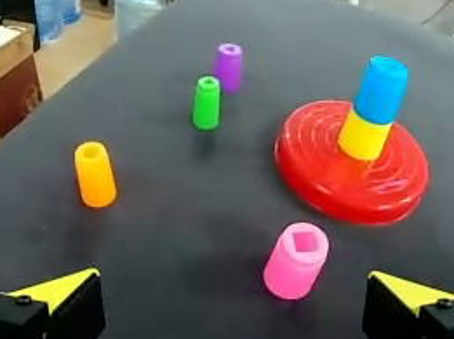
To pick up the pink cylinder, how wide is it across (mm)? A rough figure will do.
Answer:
The breadth of the pink cylinder is about 37 millimetres.
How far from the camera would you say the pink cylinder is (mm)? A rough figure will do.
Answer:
The depth of the pink cylinder is 240 millimetres.
